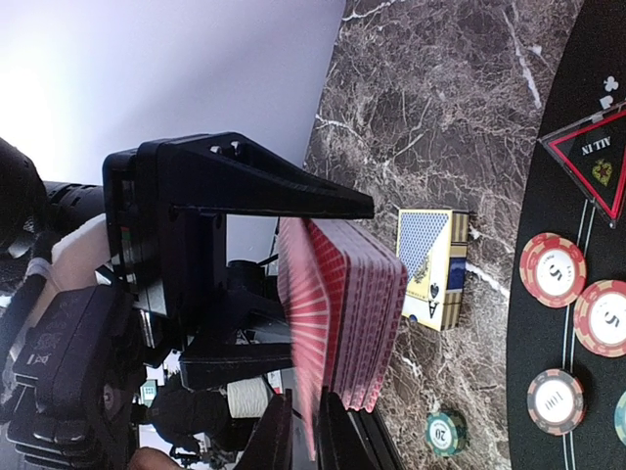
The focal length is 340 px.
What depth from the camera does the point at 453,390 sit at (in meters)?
0.231

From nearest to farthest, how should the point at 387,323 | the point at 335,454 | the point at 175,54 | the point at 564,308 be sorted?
1. the point at 335,454
2. the point at 387,323
3. the point at 564,308
4. the point at 175,54

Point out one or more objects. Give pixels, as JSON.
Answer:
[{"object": "outermost card", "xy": [298, 323]}]

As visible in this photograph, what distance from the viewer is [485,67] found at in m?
0.205

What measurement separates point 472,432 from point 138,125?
22.87 inches

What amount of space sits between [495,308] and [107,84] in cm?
56.7

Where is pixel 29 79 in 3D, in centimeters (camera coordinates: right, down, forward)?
(-43.9, -24.9, 37.0)

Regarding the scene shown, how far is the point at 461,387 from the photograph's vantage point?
0.223 meters

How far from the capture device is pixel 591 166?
0.131 meters

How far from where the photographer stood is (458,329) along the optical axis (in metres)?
0.235

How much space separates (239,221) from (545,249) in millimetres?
561

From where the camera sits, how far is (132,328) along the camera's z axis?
0.286ft

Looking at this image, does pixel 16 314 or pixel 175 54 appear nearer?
pixel 16 314

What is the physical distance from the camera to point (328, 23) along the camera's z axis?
46.1 centimetres

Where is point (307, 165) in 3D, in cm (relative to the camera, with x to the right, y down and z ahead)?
(0.6, -11.5, 54.5)

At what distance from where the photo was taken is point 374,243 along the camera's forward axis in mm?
103

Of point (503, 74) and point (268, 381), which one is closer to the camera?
point (503, 74)

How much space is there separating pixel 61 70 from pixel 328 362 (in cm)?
56.6
